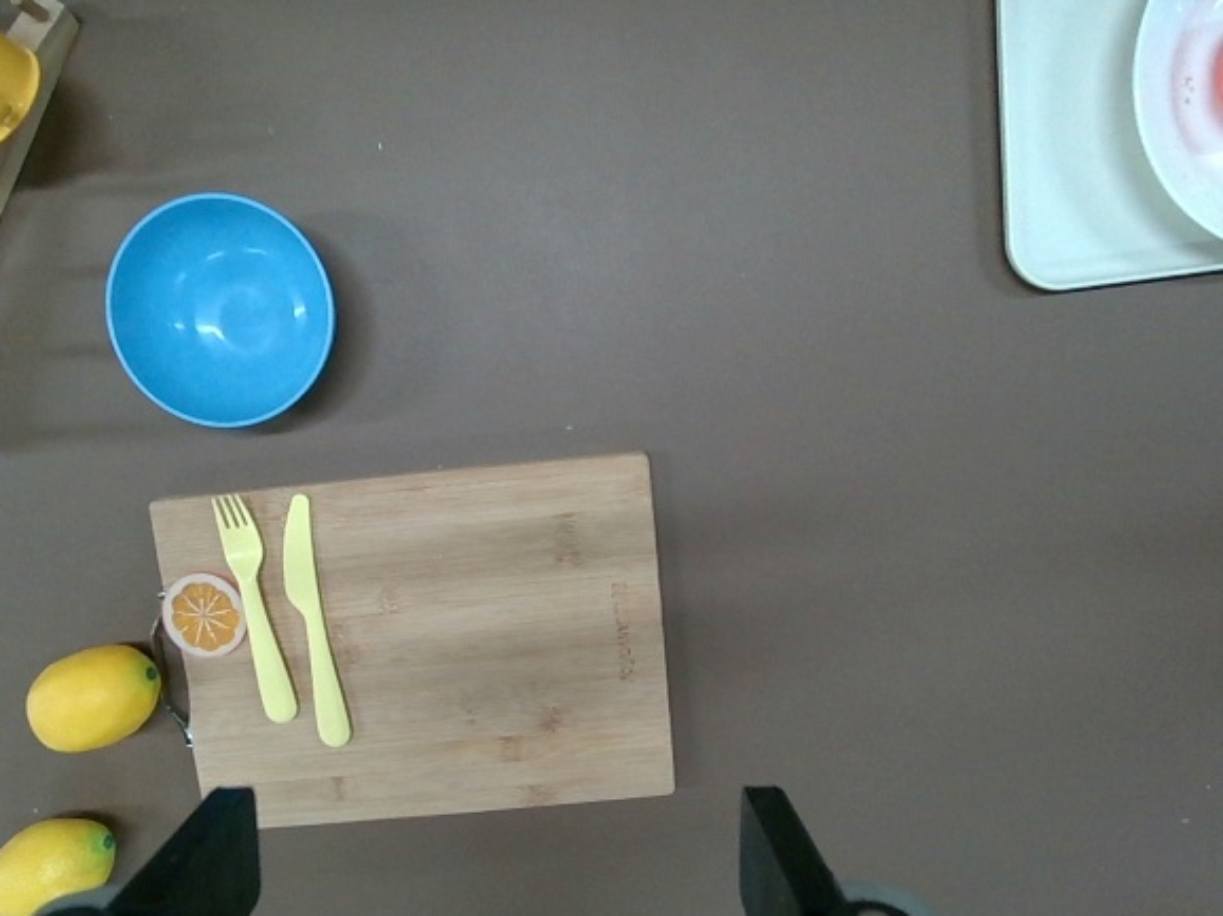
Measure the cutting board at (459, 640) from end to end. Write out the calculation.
Actual span ≈ 32.3 cm
Opposite edges: (184, 664), (660, 623)
Span in the image = √((660 − 184)² + (664 − 623)²) = 478 px
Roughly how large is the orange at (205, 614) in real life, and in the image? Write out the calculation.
Actual span ≈ 5.5 cm
Opposite edges: (161, 614), (242, 614)
Span in the image = 242 − 161 = 81 px
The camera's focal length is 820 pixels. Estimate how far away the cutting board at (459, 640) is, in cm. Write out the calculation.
Depth = focal length × actual span / span in the image = 820 × 32.3 / 478 = 55.4 cm
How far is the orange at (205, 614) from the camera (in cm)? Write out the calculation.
Depth = focal length × actual span / span in the image = 820 × 5.5 / 81 = 55.7 cm
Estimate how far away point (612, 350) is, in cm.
53.1
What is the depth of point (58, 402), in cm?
54.2
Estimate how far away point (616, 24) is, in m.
0.502
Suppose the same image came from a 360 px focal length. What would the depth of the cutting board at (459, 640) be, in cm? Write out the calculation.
Depth = focal length × actual span / span in the image = 360 × 32.3 / 478 = 24.3 cm
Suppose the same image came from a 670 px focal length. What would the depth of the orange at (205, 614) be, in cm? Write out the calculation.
Depth = focal length × actual span / span in the image = 670 × 5.5 / 81 = 45.5 cm
